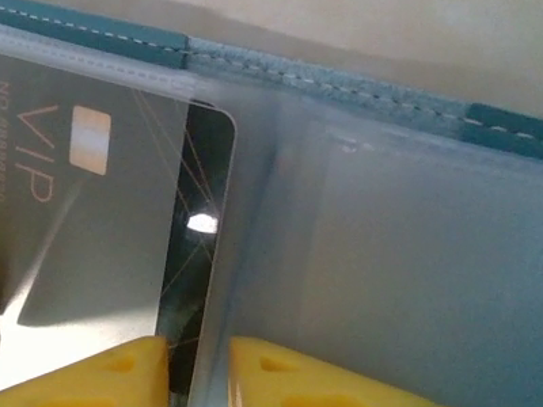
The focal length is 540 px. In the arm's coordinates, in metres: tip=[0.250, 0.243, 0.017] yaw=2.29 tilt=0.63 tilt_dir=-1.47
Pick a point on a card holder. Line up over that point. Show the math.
Card holder: at (535, 136)
Where the gripper would land: (200, 362)
Gap right in the image ≈ 0.048 m
Gap up in the image ≈ 0.041 m
Image right, in the arm's axes = (cos(yaw), sin(yaw)) = (cos(2.29), sin(2.29)) = (-0.659, 0.752)
Image up, in the arm's axes = (-sin(yaw), cos(yaw)) = (-0.752, -0.659)
Move = gap right · image right + gap up · image up = 0.048 · (-0.659, 0.752) + 0.041 · (-0.752, -0.659) = (-0.062, 0.009) m
Target = tip + move = (0.250, 0.243) + (-0.062, 0.009) = (0.188, 0.252) m
Length of the move = √((-0.062)² + 0.009²) = 0.063 m
Lined up already (within 0.02 m)? 0.063 ≥ 0.02, so no
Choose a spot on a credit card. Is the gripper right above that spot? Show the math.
Credit card: at (80, 224)
Where the gripper would land: (200, 362)
Gap right in the image ≈ -0.024 m
Gap up in the image ≈ 0.022 m
Image right, in the arm's axes = (cos(yaw), sin(yaw)) = (cos(2.29), sin(2.29)) = (-0.659, 0.752)
Image up, in the arm's axes = (-sin(yaw), cos(yaw)) = (-0.752, -0.659)
Move = gap right · image right + gap up · image up = -0.024 · (-0.659, 0.752) + 0.022 · (-0.752, -0.659) = (-0.001, -0.033) m
Target = tip + move = (0.250, 0.243) + (-0.001, -0.033) = (0.249, 0.210) m
Length of the move = √((-0.001)² + (-0.033)²) = 0.033 m
Lined up (within 0.02 m)? 0.033 ≥ 0.02, so no
